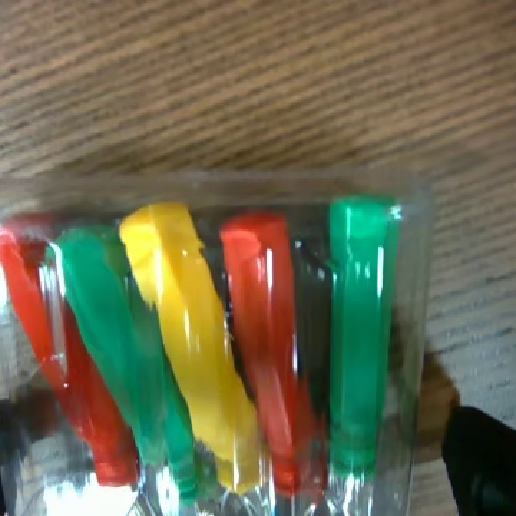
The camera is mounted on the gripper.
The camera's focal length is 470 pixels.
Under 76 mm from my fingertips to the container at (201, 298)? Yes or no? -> Yes
